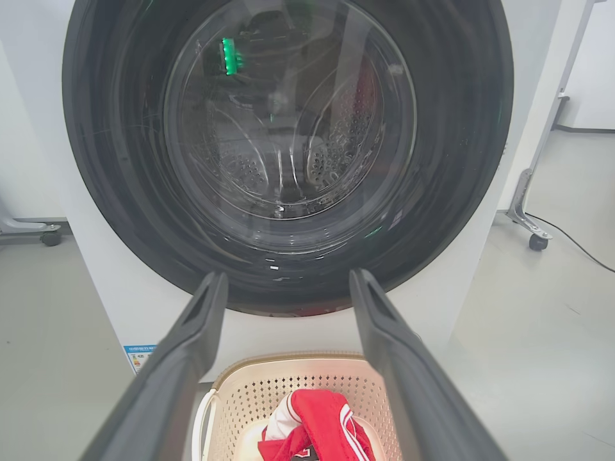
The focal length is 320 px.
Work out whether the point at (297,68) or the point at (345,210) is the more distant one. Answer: The point at (345,210) is more distant.
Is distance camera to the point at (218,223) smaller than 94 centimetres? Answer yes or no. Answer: Yes.
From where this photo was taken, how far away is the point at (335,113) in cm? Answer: Close to 36.7 centimetres.
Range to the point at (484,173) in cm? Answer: I'd say 34.2 centimetres.
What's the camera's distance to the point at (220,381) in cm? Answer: Approximately 40.7 centimetres.
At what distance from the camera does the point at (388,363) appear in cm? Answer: It's roughly 6.9 centimetres from the lens.
